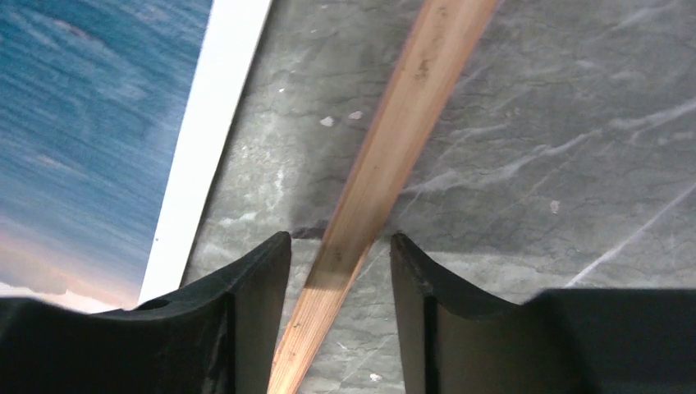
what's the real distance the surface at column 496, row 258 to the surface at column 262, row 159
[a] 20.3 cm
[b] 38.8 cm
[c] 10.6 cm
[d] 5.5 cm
[c] 10.6 cm
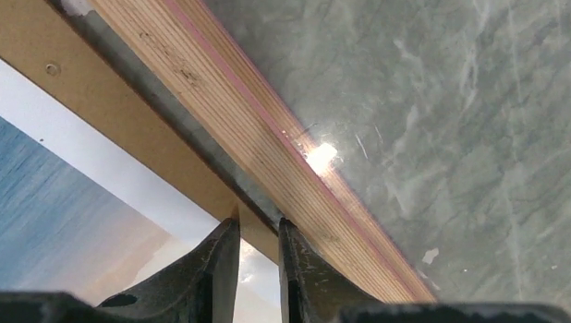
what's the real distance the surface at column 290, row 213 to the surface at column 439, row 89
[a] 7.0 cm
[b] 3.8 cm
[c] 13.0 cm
[a] 7.0 cm
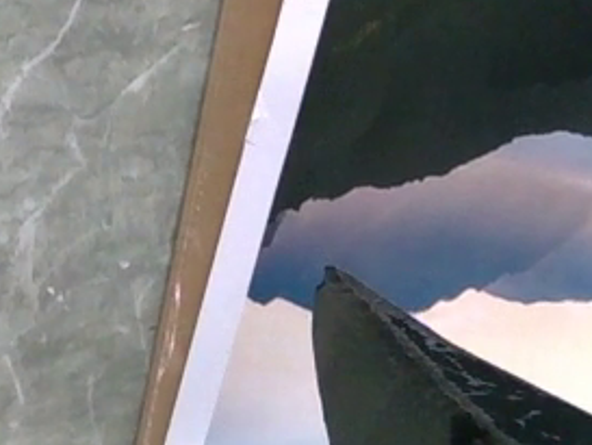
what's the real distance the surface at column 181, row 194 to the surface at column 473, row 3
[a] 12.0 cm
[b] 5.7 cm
[a] 12.0 cm
